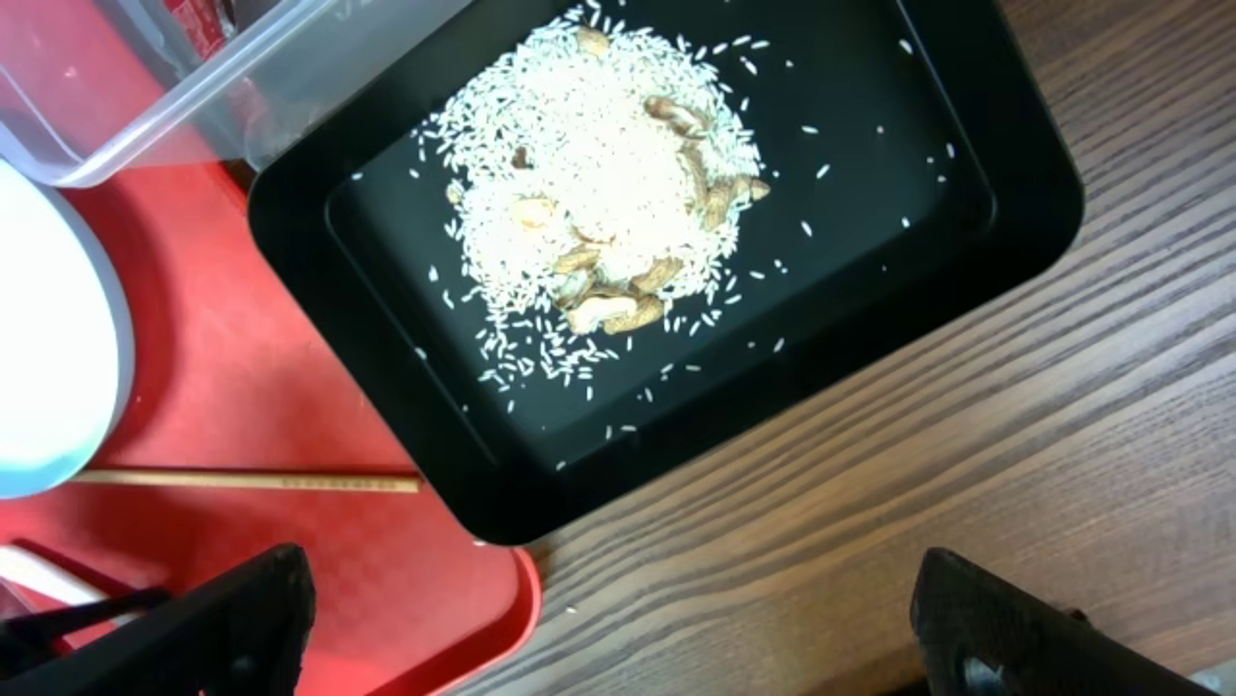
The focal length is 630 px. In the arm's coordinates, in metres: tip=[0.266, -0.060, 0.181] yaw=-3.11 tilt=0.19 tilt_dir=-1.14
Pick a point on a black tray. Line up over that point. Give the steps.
Black tray: at (885, 279)
Going straight down, the gripper lands at: (646, 321)
Error right in the picture ~ 0.101 m
Error up in the picture ~ 0.021 m
Picture right, in the arm's axes = (cos(yaw), sin(yaw)) = (cos(-3.11), sin(-3.11)) = (-1.000, -0.032)
Picture up, in the arm's axes = (-sin(yaw), cos(yaw)) = (0.032, -1.000)
Move = error right * picture right + error up * picture up = 0.101 * (-1.000, -0.032) + 0.021 * (0.032, -1.000) = (-0.100, -0.024) m
Goal = tip + move = (0.266, -0.060) + (-0.100, -0.024) = (0.166, -0.084) m
Distance to move = sqrt((-0.100)**2 + (-0.024)**2) = 0.103 m
Lined up to begin with (within 0.02 m)? 0.103 >= 0.02, so no
